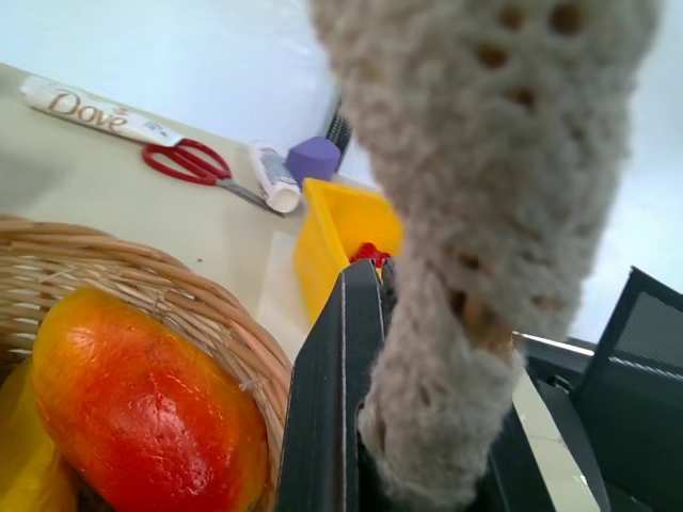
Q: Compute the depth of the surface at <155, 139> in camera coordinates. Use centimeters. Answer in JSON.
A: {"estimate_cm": 48.9}
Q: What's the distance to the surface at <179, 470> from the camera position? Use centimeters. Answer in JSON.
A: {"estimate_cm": 13.6}
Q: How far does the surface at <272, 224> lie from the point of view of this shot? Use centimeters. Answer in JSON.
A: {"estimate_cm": 47.6}
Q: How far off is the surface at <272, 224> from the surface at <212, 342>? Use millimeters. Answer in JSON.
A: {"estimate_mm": 305}
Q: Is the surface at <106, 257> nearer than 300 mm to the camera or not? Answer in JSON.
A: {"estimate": true}
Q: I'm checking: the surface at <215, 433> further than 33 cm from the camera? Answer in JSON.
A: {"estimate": false}
